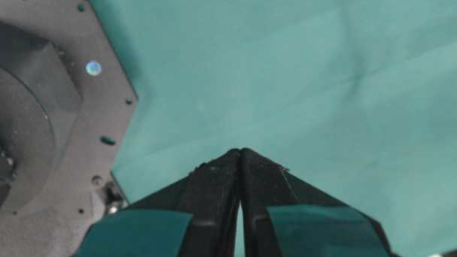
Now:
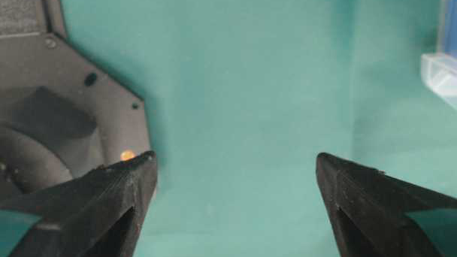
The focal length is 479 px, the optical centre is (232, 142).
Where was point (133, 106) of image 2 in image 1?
[79, 9]
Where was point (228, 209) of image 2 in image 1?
[221, 107]
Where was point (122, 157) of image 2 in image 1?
[88, 70]
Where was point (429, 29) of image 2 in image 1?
out of view
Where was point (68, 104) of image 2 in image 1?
[9, 25]
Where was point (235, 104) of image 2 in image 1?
out of view
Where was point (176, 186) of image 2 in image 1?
[158, 95]
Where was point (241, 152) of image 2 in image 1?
[216, 37]
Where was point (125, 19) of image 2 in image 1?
out of view
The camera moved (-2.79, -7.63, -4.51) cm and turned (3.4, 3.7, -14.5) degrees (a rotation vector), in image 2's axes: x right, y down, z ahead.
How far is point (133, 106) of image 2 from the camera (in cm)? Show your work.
Match in image 1: (79, 9)
Lens distortion: small
Corrected for the turn = (79, 9) rotated by (-3.4, -3.7, 14.5) degrees = (83, -1)
Parallax in y = -1 - 106 = -107 px
Pixels from centre = -1 - 142 = -143 px
Depth = (focal length × move down - pixels from centre × move ahead) / parallax = (479 × (-7.63) - (-143) × (-4.51)) / (-107) = (-3654.77 - 644.93) / (-107) = -4299.7 / (-107) = 40.2 cm
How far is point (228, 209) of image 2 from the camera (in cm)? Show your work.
Match in image 1: (221, 107)
Lens distortion: small
Corrected for the turn = (221, 107) rotated by (-3.4, -3.7, 14.5) degrees = (196, 130)
Parallax in y = 130 - 209 = -79 px
Pixels from centre = 130 - 142 = -12 px
Depth = (focal length × move down - pixels from centre × move ahead) / parallax = (479 × (-7.63) - (-12) × (-4.51)) / (-79) = (-3654.77 - 54.12) / (-79) = -3708.89 / (-79) = 46.9 cm
